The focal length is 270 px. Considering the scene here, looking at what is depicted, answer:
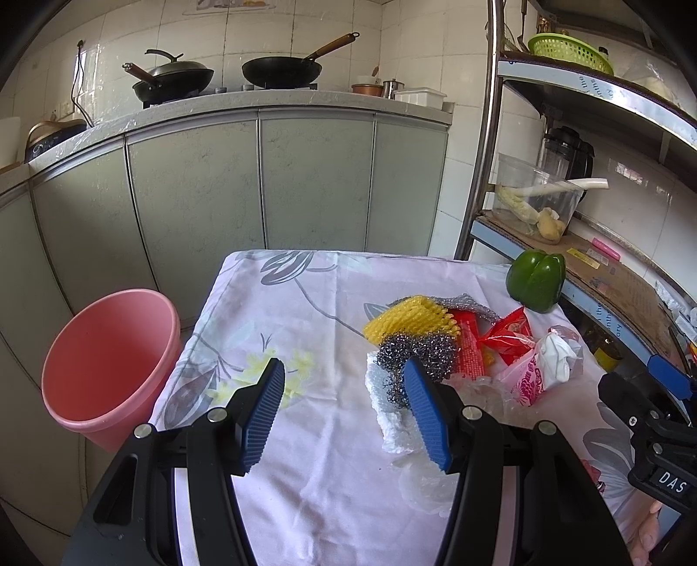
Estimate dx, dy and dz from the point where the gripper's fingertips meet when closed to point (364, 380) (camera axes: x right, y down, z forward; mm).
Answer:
(16, 42, 105)

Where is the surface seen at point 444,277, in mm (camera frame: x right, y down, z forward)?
(141, -26, 370)

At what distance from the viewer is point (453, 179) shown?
3.284ft

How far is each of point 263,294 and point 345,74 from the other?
4.532 feet

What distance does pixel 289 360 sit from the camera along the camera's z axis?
247 mm

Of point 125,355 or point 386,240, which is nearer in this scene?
point 125,355

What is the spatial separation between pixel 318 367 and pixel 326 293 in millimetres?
115

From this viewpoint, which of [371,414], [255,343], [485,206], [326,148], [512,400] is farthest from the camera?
[326,148]

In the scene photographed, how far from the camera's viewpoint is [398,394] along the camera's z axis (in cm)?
18.9

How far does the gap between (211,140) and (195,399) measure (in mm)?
689

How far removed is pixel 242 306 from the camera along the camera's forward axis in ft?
0.993

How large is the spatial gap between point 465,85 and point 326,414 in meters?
1.192

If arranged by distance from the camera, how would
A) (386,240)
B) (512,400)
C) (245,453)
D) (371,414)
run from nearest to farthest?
(245,453), (512,400), (371,414), (386,240)

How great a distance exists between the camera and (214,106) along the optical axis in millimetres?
517

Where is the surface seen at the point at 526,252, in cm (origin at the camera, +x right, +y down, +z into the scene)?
(25.7, -6.2, 31.8)

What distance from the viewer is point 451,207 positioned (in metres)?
1.067

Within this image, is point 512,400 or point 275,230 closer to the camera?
point 512,400

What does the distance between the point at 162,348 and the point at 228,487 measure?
15.20 inches

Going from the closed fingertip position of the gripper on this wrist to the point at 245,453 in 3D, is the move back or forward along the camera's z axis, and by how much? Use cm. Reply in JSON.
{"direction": "back", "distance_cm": 6.3}

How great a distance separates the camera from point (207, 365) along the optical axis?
8.91 inches

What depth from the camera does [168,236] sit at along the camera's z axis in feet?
2.181

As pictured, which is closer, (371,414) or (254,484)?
(254,484)

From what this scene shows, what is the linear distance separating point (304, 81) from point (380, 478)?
3.722 feet

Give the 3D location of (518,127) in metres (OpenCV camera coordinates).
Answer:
(0.591, -0.579, 0.648)

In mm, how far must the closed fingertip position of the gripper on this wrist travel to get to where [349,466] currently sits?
97

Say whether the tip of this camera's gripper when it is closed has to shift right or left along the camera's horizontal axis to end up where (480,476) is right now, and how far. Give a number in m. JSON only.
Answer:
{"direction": "right", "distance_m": 0.034}

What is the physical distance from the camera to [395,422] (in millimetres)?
188
